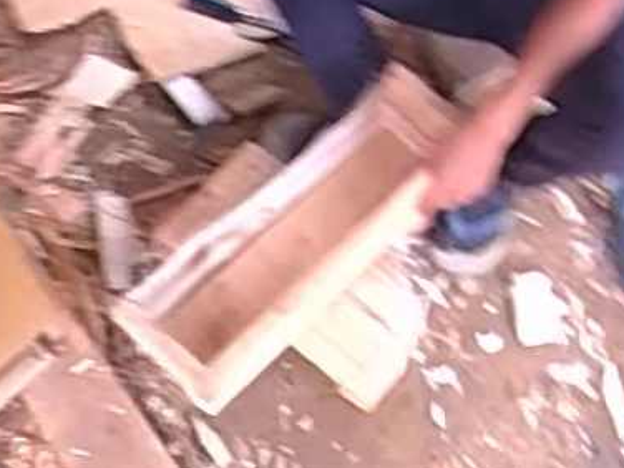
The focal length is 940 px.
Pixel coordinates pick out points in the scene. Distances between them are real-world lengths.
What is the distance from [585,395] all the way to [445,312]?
25.2 centimetres

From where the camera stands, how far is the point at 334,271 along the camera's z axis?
1.27 m

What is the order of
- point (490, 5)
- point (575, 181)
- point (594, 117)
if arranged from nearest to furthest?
point (594, 117) → point (490, 5) → point (575, 181)

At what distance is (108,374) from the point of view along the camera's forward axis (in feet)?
4.43

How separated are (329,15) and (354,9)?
1.69 inches

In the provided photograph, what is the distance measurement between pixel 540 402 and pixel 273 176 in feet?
1.82

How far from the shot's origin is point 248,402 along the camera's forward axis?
1.41 meters

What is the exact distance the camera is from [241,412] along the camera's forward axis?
1.40 meters

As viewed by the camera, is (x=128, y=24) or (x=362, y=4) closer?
(x=362, y=4)

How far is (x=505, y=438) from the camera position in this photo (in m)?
1.46

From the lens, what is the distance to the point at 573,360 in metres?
1.52

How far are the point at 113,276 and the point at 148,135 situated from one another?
0.29 metres

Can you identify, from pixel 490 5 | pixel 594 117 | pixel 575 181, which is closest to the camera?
pixel 594 117

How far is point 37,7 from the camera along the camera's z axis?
172.4cm

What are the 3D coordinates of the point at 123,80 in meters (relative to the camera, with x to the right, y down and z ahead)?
(-0.336, -0.274, 1.662)

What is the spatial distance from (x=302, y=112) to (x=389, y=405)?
53.4 centimetres

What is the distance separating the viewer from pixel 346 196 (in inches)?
54.11

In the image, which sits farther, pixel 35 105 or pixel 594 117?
pixel 35 105

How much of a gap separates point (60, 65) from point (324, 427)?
0.80 metres

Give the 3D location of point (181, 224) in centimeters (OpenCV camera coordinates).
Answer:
(-19.8, -1.4, 142.2)

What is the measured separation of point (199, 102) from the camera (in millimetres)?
1655

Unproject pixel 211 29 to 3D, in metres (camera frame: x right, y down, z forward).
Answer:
(-0.189, -0.385, 1.753)

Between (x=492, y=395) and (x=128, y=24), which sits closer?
(x=492, y=395)
